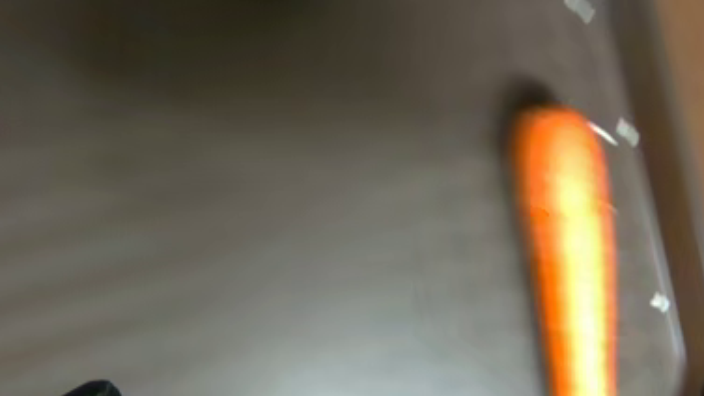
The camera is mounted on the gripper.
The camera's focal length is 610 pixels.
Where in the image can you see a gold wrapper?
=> I can't see the gold wrapper here.
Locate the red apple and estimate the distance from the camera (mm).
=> I don't see the red apple anywhere in the frame.
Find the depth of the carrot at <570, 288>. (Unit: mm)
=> 211 mm
